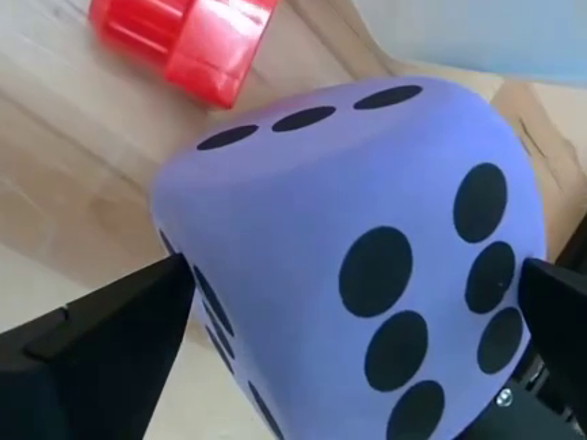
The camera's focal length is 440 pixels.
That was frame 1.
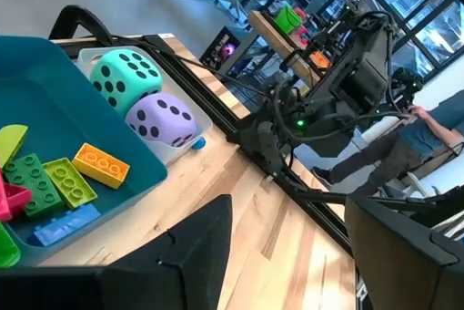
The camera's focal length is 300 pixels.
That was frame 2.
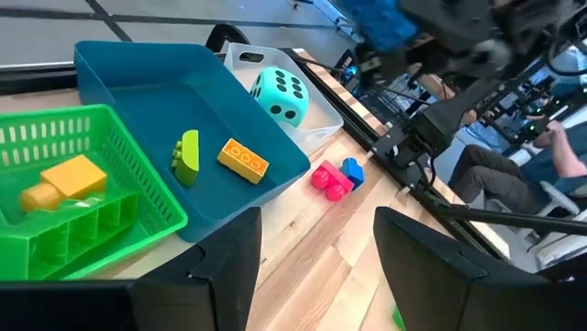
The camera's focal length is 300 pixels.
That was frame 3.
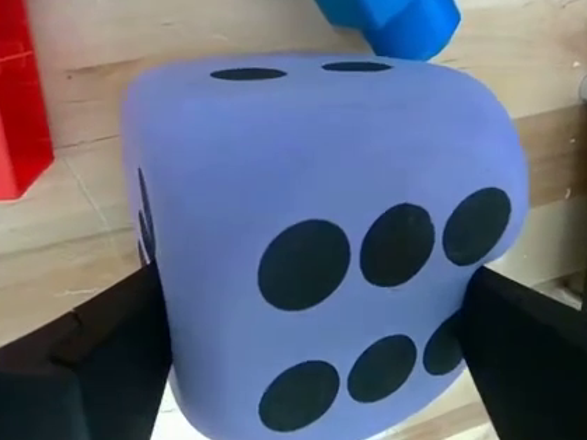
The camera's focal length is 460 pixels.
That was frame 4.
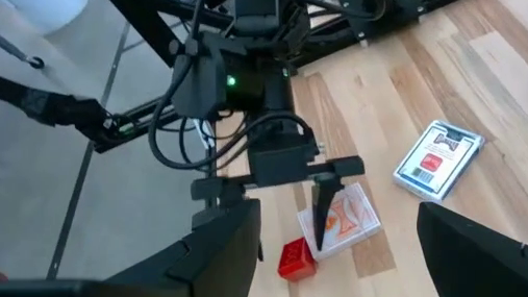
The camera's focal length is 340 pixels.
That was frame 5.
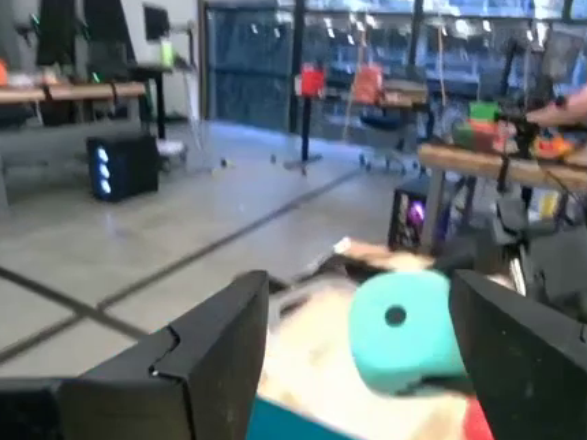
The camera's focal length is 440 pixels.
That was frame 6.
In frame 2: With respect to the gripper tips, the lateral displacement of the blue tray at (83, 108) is 27.1 cm left.
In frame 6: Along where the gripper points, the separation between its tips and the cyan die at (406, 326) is 18.0 cm.
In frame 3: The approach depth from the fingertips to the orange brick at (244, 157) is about 29.1 cm.
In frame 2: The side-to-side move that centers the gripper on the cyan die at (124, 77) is 22.7 cm left.
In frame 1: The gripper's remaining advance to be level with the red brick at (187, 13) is 1.5 cm.
